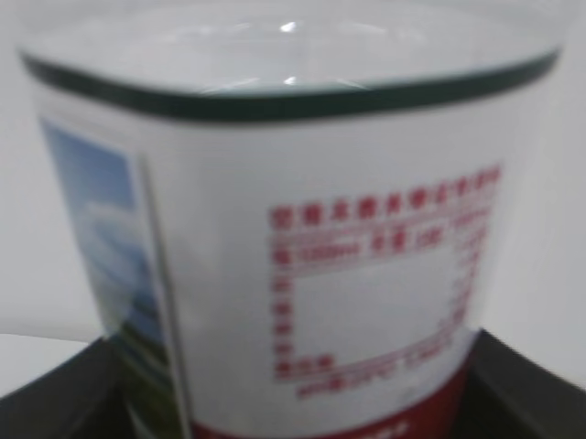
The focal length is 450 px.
1. How far is it from point 568,238 over to point 0,104, in meters? Answer in JSON.
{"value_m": 0.454}
2. dist point 6,370 to point 545,302, in meters? Answer in JSON.
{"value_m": 0.460}
3. What's the z-distance of point 22,274 from the camera, in meters? Answer in JSON.
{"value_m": 0.415}
4. How far does point 525,230 sit from point 22,274, in meters? Answer in JSON.
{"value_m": 0.439}
5. Tell me how far into the scene point 0,104 sits, measured from the camera. I need it in meters. Answer in JSON.
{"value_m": 0.342}
